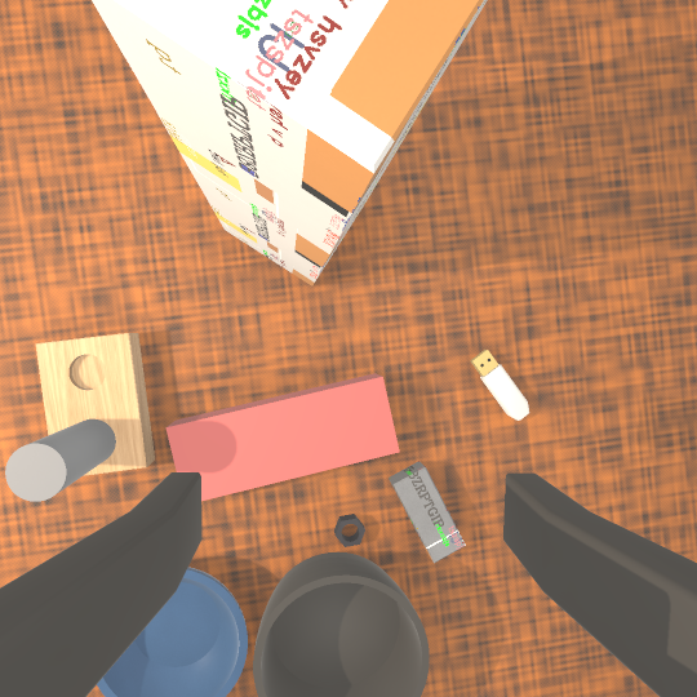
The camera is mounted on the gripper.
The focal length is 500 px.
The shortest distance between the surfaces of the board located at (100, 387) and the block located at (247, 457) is 1.5 cm.
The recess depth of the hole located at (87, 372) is 0.4 cm.
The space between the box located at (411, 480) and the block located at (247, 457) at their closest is 1.8 cm.
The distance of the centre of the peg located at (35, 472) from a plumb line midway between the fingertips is 12.7 cm.
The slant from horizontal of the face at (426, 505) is 0°.
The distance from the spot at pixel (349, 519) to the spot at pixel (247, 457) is 7.5 cm.
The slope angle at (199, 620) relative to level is 0°.
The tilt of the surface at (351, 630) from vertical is 90°.
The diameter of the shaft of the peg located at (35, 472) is 2.5 cm.
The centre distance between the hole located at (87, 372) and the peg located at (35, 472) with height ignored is 3.9 cm.
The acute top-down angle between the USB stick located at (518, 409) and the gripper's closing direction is 53°.
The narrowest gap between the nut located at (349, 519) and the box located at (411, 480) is 2.7 cm.
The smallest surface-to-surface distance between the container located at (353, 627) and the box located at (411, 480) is 2.5 cm.
